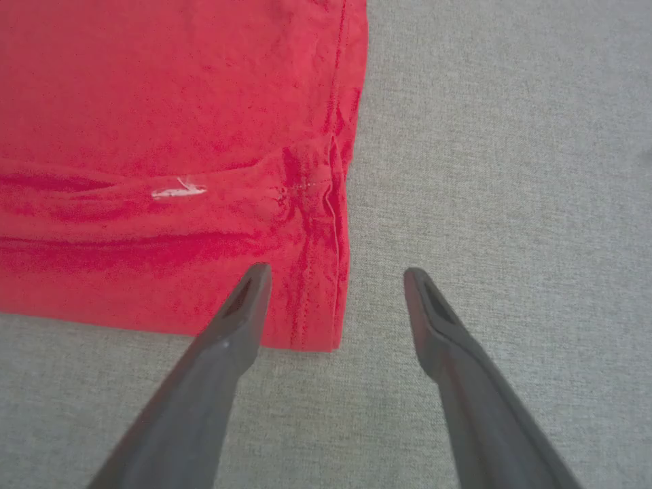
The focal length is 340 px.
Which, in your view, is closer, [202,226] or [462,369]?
[462,369]

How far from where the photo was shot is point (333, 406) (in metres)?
0.147

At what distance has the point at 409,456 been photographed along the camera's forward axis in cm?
14.4

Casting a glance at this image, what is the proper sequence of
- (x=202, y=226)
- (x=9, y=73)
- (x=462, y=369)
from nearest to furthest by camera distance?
(x=462, y=369) < (x=202, y=226) < (x=9, y=73)

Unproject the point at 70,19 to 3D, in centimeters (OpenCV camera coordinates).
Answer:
(-15.7, -13.9, 19.8)

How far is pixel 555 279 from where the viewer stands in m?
0.168

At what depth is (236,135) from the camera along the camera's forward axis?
0.177 metres

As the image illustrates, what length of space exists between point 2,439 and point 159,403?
0.147m

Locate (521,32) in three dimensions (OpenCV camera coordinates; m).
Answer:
(0.135, -0.146, 0.226)

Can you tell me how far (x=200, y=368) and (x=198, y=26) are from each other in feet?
0.702

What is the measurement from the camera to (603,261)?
173 millimetres

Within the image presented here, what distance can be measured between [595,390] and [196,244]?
0.201 meters

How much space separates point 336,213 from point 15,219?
15.6cm

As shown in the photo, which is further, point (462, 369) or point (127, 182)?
point (127, 182)

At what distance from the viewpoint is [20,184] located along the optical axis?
163 millimetres

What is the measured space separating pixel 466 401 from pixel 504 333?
0.352 feet

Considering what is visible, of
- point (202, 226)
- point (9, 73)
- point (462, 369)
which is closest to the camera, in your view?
point (462, 369)

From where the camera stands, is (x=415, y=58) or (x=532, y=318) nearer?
(x=532, y=318)

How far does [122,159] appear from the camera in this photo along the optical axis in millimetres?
169

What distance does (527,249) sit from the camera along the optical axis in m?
0.171

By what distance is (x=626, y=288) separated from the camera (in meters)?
0.170

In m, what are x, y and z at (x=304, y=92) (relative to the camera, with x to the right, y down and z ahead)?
(-0.012, -0.086, 0.189)

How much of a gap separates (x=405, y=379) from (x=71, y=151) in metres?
0.200
